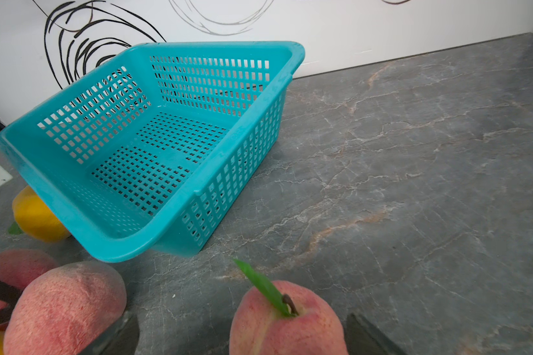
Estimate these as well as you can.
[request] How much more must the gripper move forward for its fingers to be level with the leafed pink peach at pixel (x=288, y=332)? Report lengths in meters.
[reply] 0.006 m.
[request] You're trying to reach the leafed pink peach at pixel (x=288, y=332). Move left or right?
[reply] Right.
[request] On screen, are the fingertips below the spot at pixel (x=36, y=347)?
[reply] No.
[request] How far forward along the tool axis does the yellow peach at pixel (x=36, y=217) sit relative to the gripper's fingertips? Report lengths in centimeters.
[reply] 14.1 cm.
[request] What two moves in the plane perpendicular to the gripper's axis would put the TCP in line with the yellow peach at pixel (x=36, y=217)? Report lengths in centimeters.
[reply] Left: 24.1 cm / down: 6.6 cm.
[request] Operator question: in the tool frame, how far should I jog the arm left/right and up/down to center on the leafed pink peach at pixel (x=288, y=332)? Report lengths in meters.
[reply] Right: 0.024 m / down: 0.033 m.
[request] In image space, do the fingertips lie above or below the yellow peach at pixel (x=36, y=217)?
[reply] Below.
